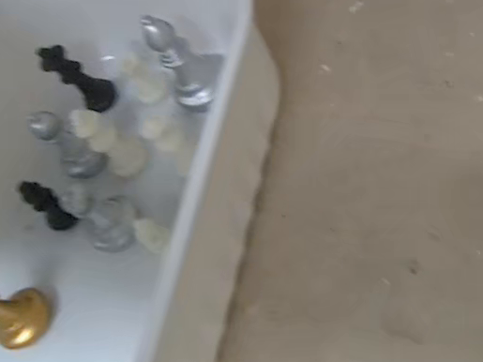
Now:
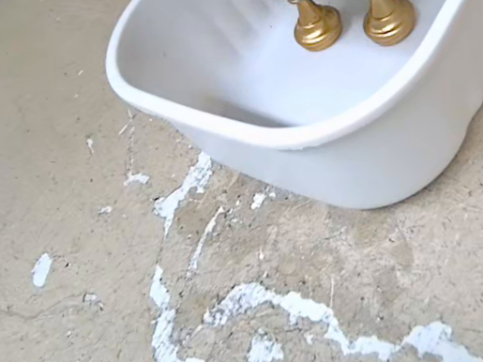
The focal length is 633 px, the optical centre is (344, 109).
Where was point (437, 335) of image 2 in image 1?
out of view
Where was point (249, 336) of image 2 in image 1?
out of view
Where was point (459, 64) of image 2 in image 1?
out of view
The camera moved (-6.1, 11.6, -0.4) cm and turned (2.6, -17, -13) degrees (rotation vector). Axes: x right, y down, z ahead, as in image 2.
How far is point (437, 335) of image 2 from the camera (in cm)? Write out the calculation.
Same point in image 1: out of view, so can't triangulate
Depth ≈ 21.1 cm
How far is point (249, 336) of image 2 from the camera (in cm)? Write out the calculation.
Same point in image 1: out of view, so can't triangulate
Depth ≈ 24.1 cm
